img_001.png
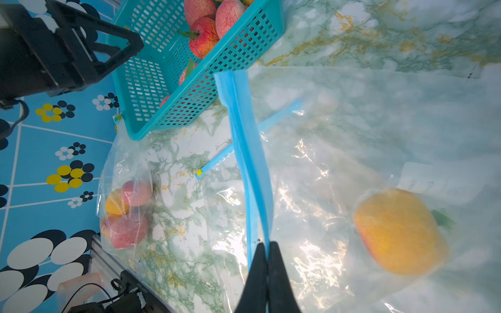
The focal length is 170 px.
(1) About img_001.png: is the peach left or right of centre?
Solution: left
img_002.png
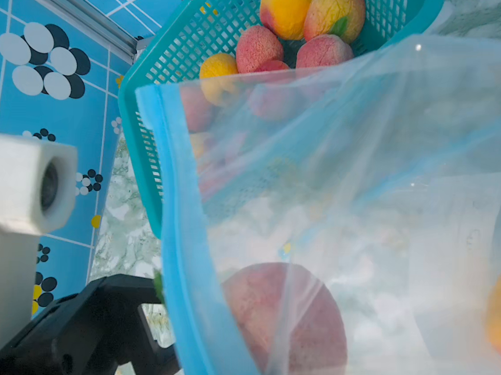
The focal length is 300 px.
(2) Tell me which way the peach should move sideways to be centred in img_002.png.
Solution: left
